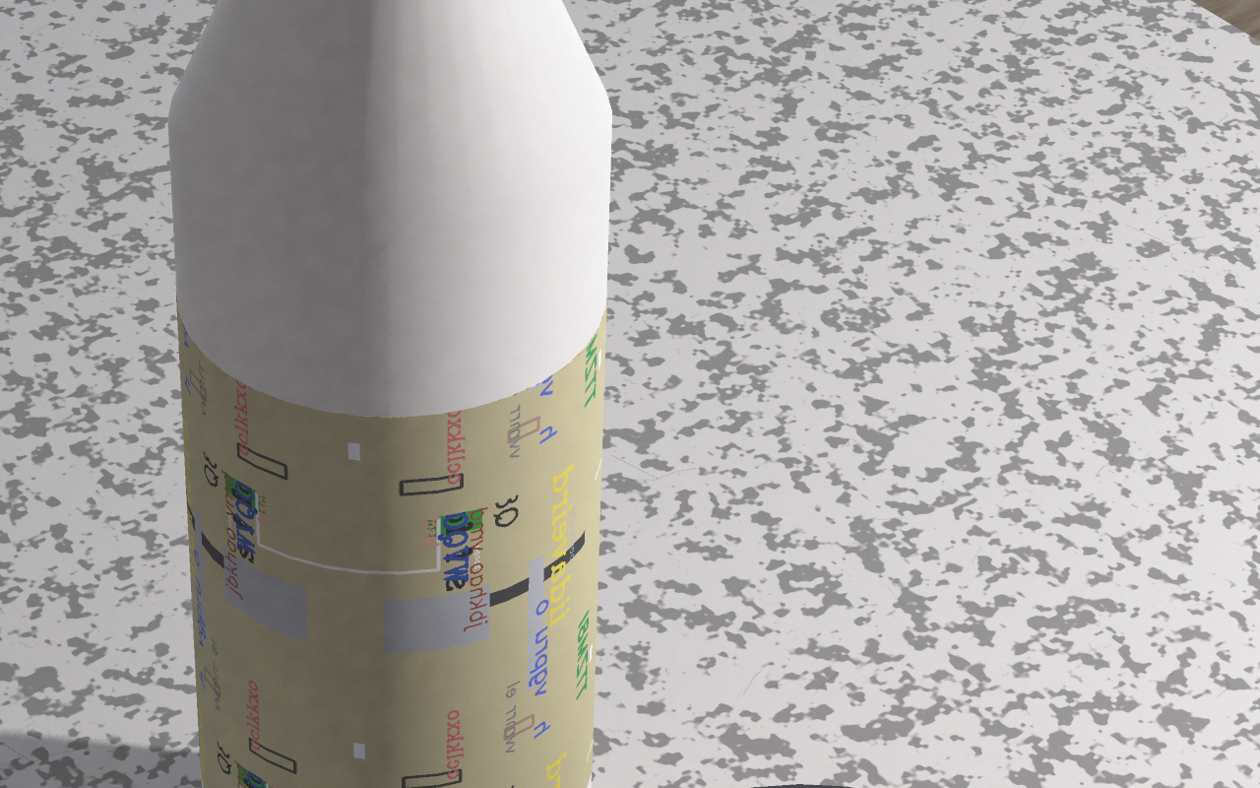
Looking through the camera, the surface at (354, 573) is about 66 centimetres away.
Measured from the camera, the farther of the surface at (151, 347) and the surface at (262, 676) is the surface at (151, 347).
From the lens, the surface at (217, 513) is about 67 centimetres away.
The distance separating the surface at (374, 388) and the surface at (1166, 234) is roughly 37 centimetres.
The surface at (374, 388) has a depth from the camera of 63 centimetres.
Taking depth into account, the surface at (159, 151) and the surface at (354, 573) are 34 centimetres apart.
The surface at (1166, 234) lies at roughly 96 centimetres from the camera.
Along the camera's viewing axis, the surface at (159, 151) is 97 centimetres out.
